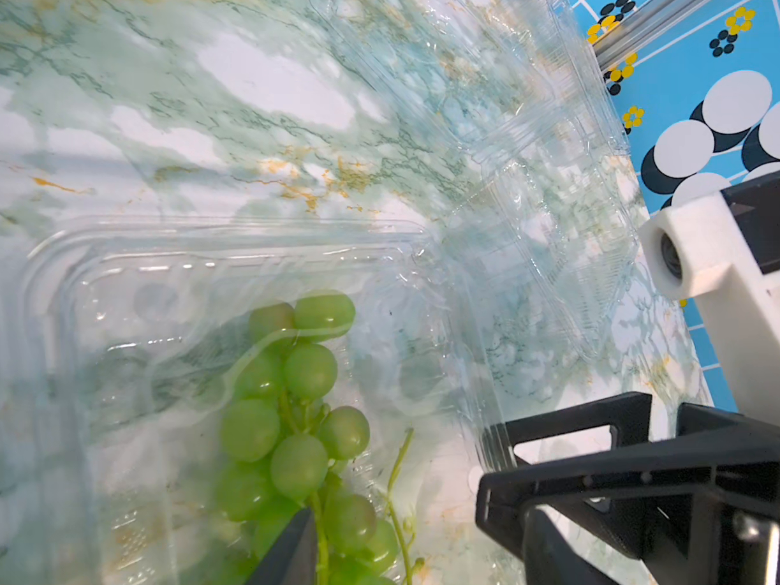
Is the container at column 130, row 301 inside 20 cm of the manipulator's finger tips? Reply YES or NO.
YES

